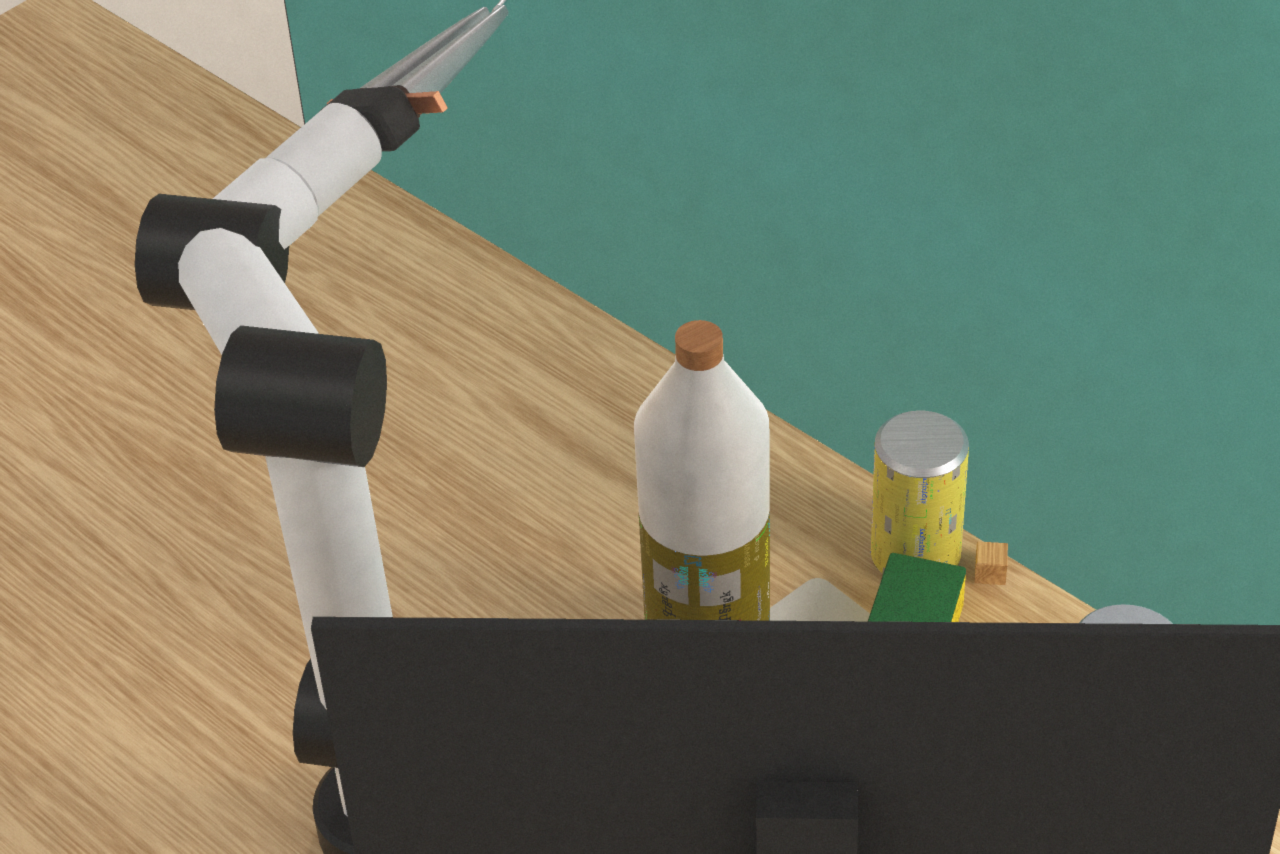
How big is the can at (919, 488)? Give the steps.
Actual size ≈ 10.5 cm
Edges: (917, 556), (922, 411)
Size in the image = √((922 − 917)² + (556 − 411)²) = 145 px
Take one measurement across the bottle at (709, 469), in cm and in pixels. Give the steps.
Actual size ≈ 8.6 cm
Edges: (636, 471), (768, 469)
Size in the image = √((768 − 636)² + (471 − 469)²) = 132 px
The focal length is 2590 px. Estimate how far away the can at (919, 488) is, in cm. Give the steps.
Depth = focal length × actual size / size in the image = 2590 × 10.5 / 145 = 187.6 cm
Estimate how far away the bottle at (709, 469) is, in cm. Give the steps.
Depth = focal length × actual size / size in the image = 2590 × 8.6 / 132 = 168.7 cm
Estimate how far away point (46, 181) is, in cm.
225.2
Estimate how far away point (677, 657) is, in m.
1.346
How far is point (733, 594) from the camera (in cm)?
173.5
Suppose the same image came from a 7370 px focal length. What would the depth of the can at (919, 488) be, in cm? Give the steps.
Depth = focal length × actual size / size in the image = 7370 × 10.5 / 145 = 533.7 cm
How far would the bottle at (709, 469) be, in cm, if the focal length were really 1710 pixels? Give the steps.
Depth = focal length × actual size / size in the image = 1710 × 8.6 / 132 = 111.4 cm
